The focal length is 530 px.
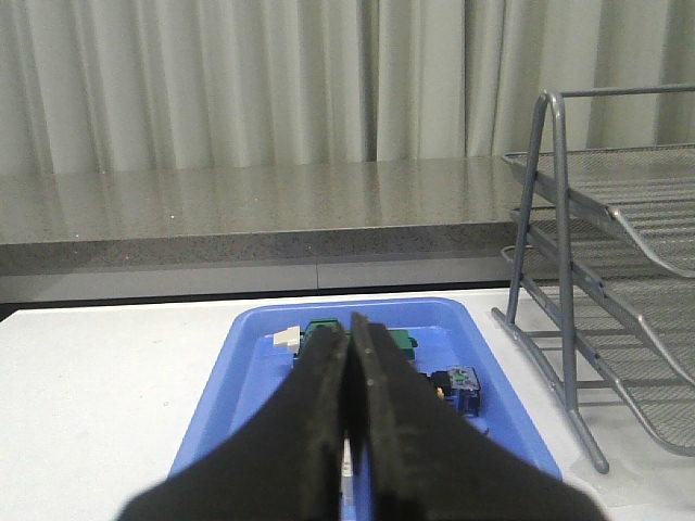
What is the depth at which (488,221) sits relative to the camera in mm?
711

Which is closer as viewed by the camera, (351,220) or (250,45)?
(351,220)

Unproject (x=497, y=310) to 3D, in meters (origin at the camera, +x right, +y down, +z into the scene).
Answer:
(0.181, 0.090, 0.645)

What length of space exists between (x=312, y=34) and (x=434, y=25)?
26.9 cm

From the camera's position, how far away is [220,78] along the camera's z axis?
120.6cm

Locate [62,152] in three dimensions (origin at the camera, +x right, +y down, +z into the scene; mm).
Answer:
(-654, -192, 1229)

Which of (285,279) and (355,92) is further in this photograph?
(355,92)

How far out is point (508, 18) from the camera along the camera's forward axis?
116.4 cm

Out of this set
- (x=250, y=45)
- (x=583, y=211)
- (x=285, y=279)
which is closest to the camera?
(x=583, y=211)

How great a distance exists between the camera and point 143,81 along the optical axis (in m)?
1.231

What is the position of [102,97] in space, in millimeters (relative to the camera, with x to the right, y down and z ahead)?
(-549, -311, 1200)

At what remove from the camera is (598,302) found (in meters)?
0.407

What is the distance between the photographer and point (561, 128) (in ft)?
1.409

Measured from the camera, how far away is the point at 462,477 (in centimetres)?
6.3

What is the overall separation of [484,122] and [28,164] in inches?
42.11

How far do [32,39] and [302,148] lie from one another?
62.3 cm

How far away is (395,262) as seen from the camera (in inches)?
28.74

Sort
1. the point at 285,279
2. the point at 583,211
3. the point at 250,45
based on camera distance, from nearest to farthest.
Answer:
the point at 583,211, the point at 285,279, the point at 250,45

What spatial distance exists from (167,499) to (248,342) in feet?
1.772

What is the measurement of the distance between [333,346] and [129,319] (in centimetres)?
65.2

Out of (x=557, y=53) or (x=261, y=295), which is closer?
(x=261, y=295)

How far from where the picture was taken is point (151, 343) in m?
0.624

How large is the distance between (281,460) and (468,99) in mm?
1253
